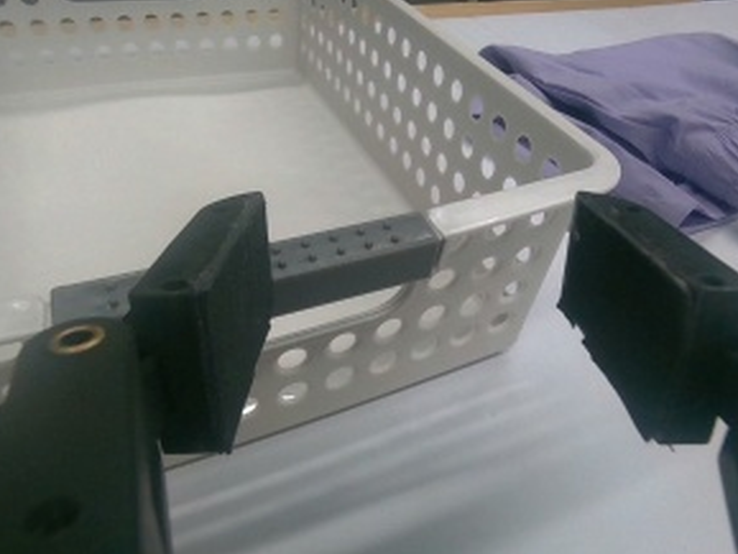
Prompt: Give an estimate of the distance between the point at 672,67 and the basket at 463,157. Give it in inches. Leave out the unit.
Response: 10.2

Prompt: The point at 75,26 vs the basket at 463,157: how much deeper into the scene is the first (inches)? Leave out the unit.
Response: 4.0

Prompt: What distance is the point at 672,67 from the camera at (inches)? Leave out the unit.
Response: 14.8

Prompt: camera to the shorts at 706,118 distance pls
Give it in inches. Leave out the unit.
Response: 11.3

